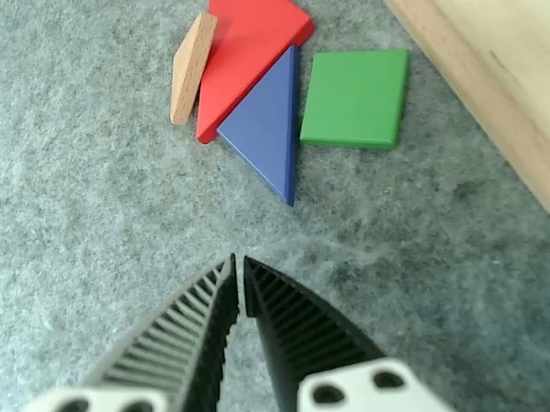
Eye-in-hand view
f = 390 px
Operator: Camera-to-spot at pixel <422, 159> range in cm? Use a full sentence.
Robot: The depth of the spot at pixel <422, 159> is 13.8 cm.
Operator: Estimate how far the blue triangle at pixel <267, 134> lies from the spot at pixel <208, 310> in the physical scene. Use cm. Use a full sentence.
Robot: Measured point to point, the spot at pixel <208, 310> and the blue triangle at pixel <267, 134> are 7.9 cm apart.
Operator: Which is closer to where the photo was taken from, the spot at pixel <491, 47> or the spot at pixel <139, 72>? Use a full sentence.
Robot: Depth-wise, of the spot at pixel <491, 47> and the spot at pixel <139, 72>, the nearer is the spot at pixel <491, 47>.
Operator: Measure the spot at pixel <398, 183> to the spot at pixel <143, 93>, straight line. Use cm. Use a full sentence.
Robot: The spot at pixel <398, 183> and the spot at pixel <143, 93> sit about 12.9 cm from each other.
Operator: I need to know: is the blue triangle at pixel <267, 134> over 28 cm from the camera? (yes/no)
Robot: no
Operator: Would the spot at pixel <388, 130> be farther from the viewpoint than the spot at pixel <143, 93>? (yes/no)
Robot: no
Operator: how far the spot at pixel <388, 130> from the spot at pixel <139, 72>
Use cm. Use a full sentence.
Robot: The real-world distance between the spot at pixel <388, 130> and the spot at pixel <139, 72> is approximately 12.8 cm.
